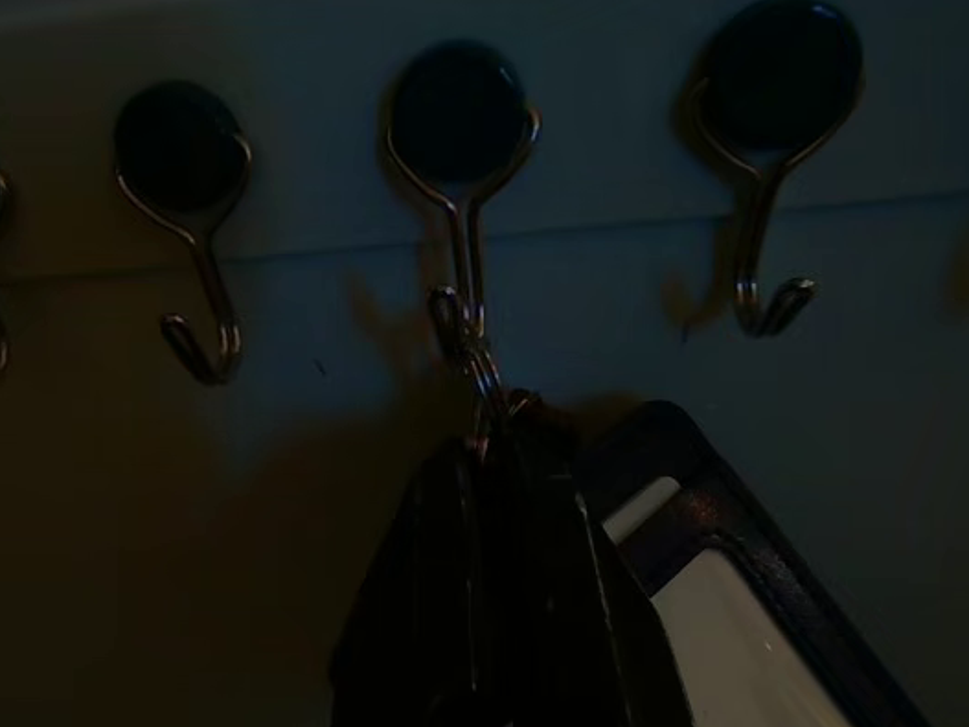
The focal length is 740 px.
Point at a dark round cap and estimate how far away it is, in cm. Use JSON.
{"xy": [181, 159], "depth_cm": 10.3}
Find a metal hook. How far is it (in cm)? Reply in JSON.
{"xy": [217, 370], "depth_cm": 12.1}
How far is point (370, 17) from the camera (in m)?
0.096
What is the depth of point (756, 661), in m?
0.101
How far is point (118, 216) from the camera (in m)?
0.111
